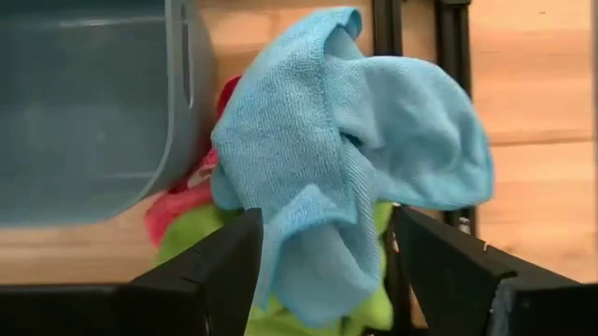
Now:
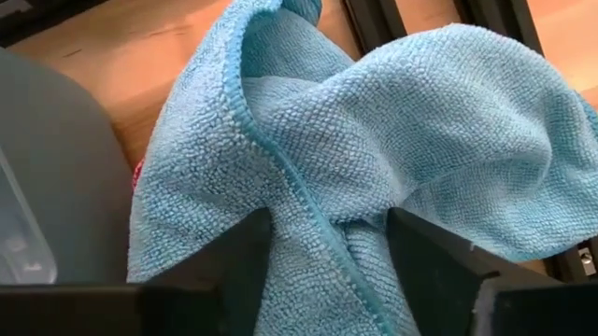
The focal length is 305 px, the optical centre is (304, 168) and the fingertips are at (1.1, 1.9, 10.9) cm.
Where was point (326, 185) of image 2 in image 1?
[343, 107]
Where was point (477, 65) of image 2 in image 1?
[432, 83]
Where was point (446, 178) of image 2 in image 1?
[400, 144]
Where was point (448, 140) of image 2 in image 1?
[407, 114]
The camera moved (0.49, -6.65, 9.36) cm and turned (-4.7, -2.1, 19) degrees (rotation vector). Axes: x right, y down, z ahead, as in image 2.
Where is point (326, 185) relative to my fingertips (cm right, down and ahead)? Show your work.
In image 1: (343, 107)
Lens distortion: small
Without the rotation = (343, 107) rotated by (4.7, 2.1, -19) degrees = (328, 69)
Disparity in y = 69 − 185 = -116 px
Pixels from centre = 69 − 168 = -99 px
Depth = (focal length × move down − pixels from centre × move ahead) / disparity = (305 × (-6.65) − (-99) × 9.36) / (-116) = (-2028.25 − (-926.64)) / (-116) = -1101.61 / (-116) = 9.5 cm
Right of the camera = (x − centre x) × depth / focal length = (326 − 304) × 9.5 / 305 = 0.7 cm
Down from the camera = (y − centre y) × depth / focal length = (185 − 168) × 9.5 / 305 = 0.5 cm
Offset = (right, down, depth) − fingertips = (0.7, 0.5, 9.5) − (1.1, 1.9, 10.9) = (-0.4, -1.4, -1.4) cm
Between the fingers? maybe
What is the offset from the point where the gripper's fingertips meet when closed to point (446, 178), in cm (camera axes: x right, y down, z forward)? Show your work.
In image 1: (400, 144)
Lens distortion: small
Without the rotation = (400, 144) rotated by (4.7, 2.1, -19) degrees = (396, 86)
Disparity in y = 86 − 178 = -92 px
Pixels from centre = 86 − 168 = -82 px
Depth = (focal length × move down − pixels from centre × move ahead) / disparity = (305 × (-6.65) − (-82) × 9.36) / (-92) = (-2028.25 − (-767.52)) / (-92) = -1260.73 / (-92) = 13.7 cm
Right of the camera = (x − centre x) × depth / focal length = (446 − 304) × 13.7 / 305 = 6.4 cm
Down from the camera = (y − centre y) × depth / focal length = (178 − 168) × 13.7 / 305 = 0.4 cm
Offset = (right, down, depth) − fingertips = (6.4, 0.4, 13.7) − (1.1, 1.9, 10.9) = (5.3, -1.5, 2.8) cm
Between the fingers? no
